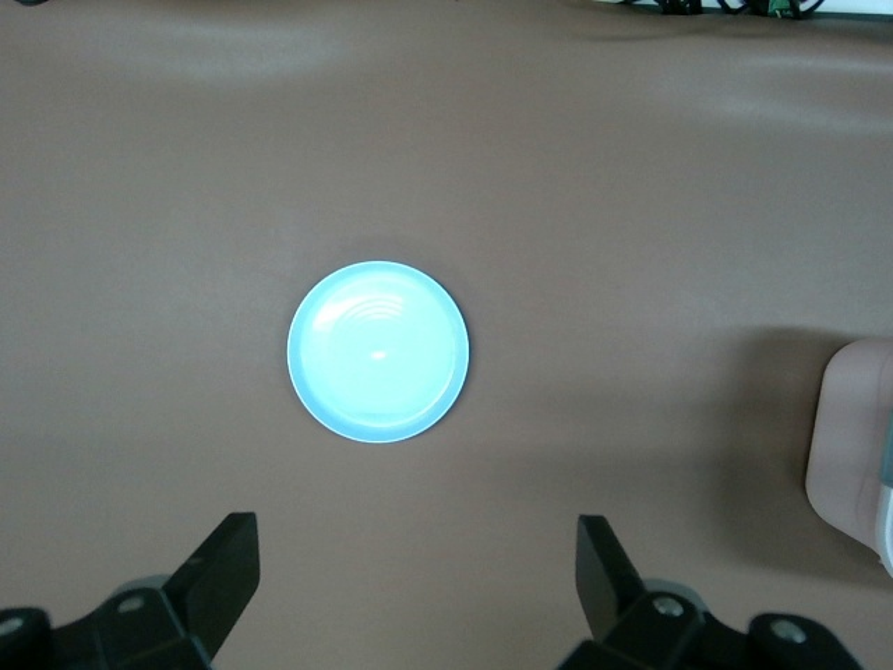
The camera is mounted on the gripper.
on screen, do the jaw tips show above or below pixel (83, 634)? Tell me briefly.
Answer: The jaw tips appear above pixel (83, 634) in the frame.
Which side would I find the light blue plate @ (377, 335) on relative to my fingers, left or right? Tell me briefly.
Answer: Easy: left.
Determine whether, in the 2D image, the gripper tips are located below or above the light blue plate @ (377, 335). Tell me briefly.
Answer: In the 2D image, the gripper tips are below the light blue plate @ (377, 335).
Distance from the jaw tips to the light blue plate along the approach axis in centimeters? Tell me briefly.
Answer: Around 40.5 cm forward.
